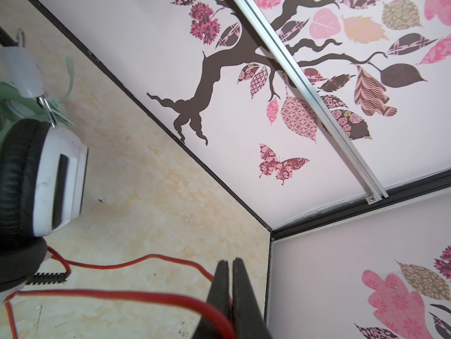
From the camera's view, the hand is located, with respect to the black-padded ear cup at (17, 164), on the right.
The position of the black-padded ear cup at (17, 164), relative to the white-and-black headset at (39, 171) in the camera's left/right, up/down and forward/back directions, is 1.1 cm to the left, 0.5 cm up and 0.7 cm back.
